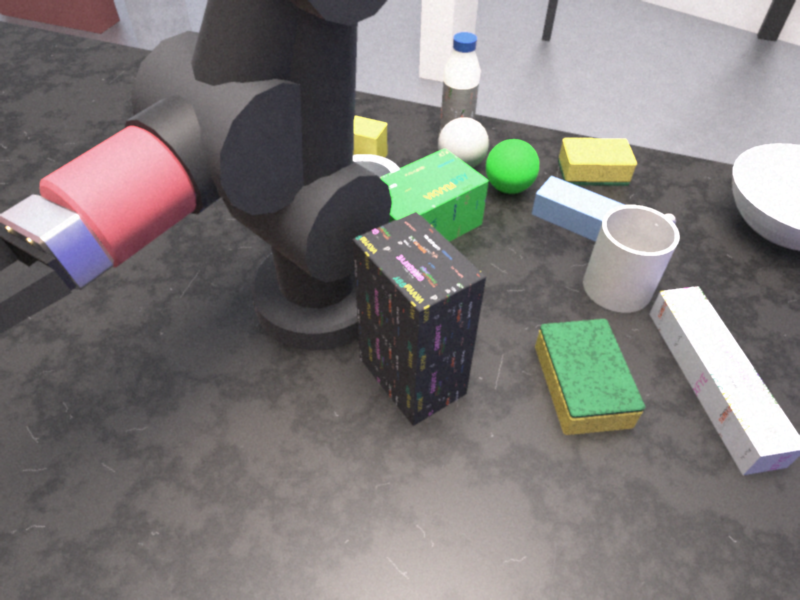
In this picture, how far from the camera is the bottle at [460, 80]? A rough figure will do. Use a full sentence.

The camera's distance to the bottle at [460, 80] comes out to 802 mm.

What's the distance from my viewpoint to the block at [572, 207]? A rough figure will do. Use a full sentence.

In camera coordinates, the block at [572, 207] has a depth of 733 mm.

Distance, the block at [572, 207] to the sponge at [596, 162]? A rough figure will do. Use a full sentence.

Between the block at [572, 207] and the sponge at [596, 162], the distance is 98 mm.

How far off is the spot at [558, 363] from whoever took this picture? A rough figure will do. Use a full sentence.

The image puts the spot at [558, 363] at a depth of 580 mm.

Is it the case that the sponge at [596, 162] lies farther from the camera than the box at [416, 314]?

Yes.

